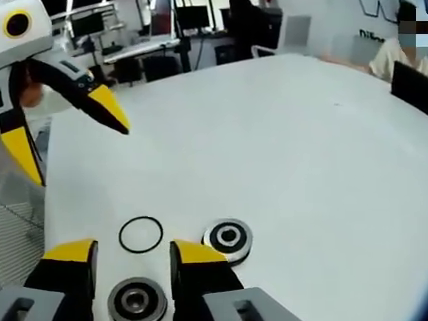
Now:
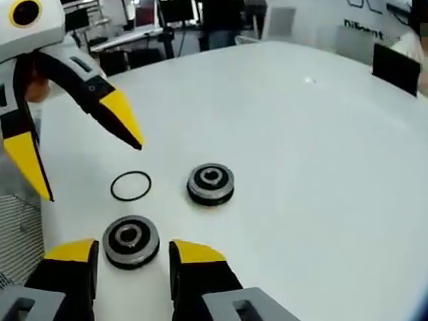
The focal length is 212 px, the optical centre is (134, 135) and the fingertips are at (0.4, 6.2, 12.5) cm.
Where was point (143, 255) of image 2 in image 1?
[151, 320]
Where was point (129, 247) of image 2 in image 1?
[136, 313]
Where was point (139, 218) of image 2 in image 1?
[146, 281]
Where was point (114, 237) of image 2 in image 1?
[120, 301]
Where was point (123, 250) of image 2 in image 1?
[130, 316]
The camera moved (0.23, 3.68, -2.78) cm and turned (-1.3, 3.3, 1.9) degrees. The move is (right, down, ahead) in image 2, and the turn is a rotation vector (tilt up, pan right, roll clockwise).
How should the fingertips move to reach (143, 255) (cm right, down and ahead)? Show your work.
In image 1: (151, 320)
Lens distortion: too large to triangulate
Depth by eye ≈ 12.9 cm
Right of the camera ≈ 0.7 cm
Down from the camera ≈ 8.3 cm
Offset = (right, down, depth) - fingertips = (0.7, 8.3, 12.9) - (0.4, 6.2, 12.5) = (0.3, 2.1, 0.4) cm
Would closing now pinch that exact spot? no
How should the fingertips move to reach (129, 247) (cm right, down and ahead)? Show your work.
In image 1: (136, 313)
Lens distortion: too large to triangulate
Depth by eye ≈ 13.4 cm
Right of the camera ≈ -0.3 cm
Down from the camera ≈ 7.8 cm
Offset = (right, down, depth) - fingertips = (-0.3, 7.8, 13.4) - (0.4, 6.2, 12.5) = (-0.7, 1.6, 0.9) cm
Would closing now pinch that exact spot? maybe
